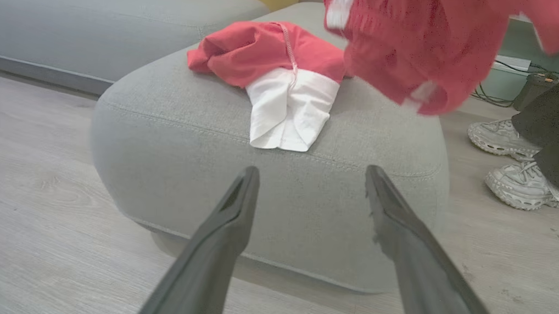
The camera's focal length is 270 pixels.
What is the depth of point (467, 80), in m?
0.211
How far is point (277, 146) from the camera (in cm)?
36.4
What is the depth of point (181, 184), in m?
0.416
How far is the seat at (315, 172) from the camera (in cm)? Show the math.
Real span ≈ 55.6 cm
Edge pixels: (96, 107), (446, 211)
Apparent span = √((446 − 96)² + (211 − 107)²) = 365 px
Depth = focal length × real span ÷ apparent span = 270 × 55.6 ÷ 365 = 41.1 cm
